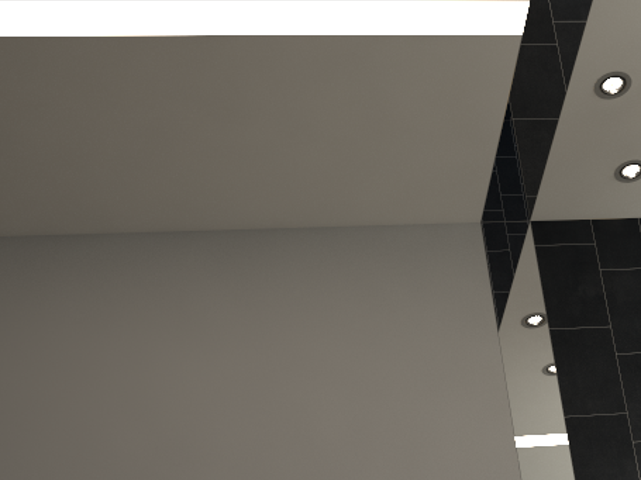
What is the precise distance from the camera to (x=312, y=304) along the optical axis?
707 cm

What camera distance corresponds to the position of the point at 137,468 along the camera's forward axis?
6.45 meters

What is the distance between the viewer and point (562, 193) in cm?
726

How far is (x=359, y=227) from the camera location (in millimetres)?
7375

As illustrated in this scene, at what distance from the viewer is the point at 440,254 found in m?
7.29

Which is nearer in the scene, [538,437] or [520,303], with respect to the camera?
[538,437]

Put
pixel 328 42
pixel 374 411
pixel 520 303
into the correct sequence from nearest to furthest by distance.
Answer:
pixel 328 42, pixel 374 411, pixel 520 303

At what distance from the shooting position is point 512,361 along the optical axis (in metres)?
6.89

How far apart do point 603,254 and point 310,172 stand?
1.78m

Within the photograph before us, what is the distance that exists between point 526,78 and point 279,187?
1456mm

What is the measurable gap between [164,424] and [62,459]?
0.55 meters

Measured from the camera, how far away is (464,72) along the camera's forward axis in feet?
21.2

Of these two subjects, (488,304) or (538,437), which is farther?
(488,304)

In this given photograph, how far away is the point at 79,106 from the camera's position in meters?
6.49

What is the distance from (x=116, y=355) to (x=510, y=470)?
220cm

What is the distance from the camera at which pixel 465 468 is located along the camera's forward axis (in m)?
6.50

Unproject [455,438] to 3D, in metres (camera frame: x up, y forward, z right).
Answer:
(-1.02, 6.60, 0.71)

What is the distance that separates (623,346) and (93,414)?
2.95 m

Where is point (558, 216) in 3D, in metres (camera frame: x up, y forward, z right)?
(0.15, 7.43, 1.39)

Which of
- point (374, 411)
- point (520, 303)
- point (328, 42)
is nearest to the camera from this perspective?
point (328, 42)

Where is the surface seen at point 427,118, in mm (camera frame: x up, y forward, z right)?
(594, 6705, 556)

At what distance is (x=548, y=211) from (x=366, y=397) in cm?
161
